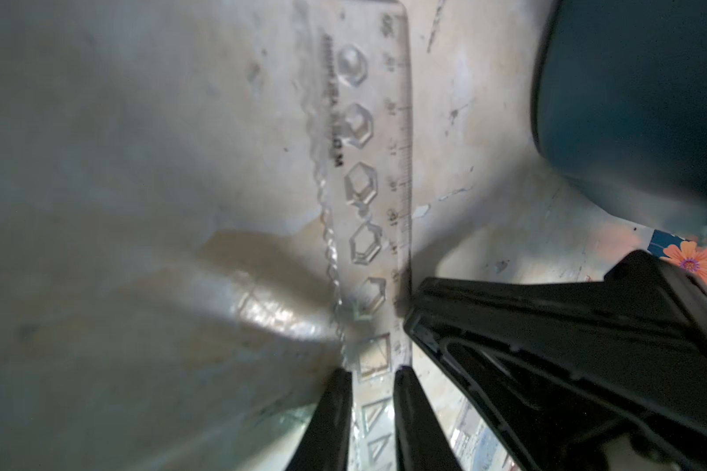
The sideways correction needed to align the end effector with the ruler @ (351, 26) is 0.005 meters left.
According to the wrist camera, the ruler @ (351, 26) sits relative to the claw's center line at 0.093 meters up.
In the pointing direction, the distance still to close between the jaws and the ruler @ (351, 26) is 0.007 meters.
